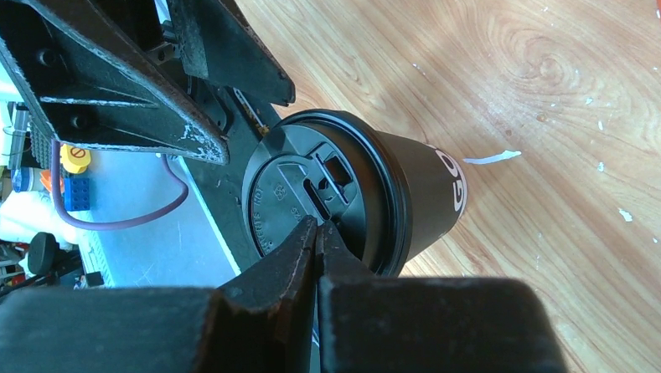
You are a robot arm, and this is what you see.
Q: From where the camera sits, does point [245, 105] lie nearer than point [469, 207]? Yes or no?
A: no
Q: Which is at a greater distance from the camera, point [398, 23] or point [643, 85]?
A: point [398, 23]
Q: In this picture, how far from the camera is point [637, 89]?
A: 17.1 cm
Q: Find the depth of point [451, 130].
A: 23.2 cm
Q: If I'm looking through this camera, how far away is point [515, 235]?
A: 21.0 cm
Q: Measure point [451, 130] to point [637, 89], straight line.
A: 9.4 cm
